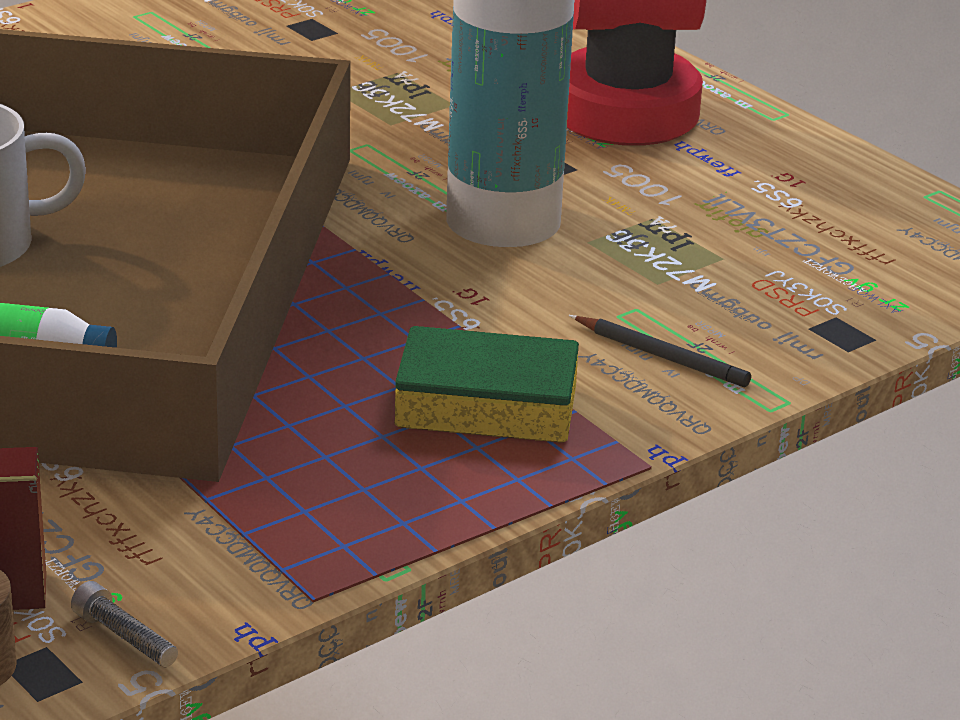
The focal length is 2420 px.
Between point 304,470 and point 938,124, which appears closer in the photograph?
point 304,470

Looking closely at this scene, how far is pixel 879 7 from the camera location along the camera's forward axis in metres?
3.992

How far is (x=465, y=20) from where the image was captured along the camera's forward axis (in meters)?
1.507

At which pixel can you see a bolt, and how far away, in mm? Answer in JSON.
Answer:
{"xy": [121, 622], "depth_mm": 1198}

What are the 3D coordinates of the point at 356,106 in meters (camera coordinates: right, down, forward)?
(-0.089, -0.183, 1.746)

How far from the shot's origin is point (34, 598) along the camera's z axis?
1.223 m

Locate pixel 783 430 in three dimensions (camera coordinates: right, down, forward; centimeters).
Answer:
(17.6, 4.1, 140.8)

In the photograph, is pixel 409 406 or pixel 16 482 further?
pixel 409 406

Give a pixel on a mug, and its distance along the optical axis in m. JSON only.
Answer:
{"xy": [16, 182], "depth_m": 1.503}

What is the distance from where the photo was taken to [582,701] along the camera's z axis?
2.430m

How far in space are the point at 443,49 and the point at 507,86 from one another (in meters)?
0.333

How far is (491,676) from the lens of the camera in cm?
245.9

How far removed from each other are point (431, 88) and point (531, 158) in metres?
0.253

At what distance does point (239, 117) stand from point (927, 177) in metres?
0.477

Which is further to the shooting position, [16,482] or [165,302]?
[165,302]

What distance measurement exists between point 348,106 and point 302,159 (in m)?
0.148

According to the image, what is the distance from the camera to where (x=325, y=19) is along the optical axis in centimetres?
187.7

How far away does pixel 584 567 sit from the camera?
8.612 feet

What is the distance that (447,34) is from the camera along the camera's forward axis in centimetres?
186.1
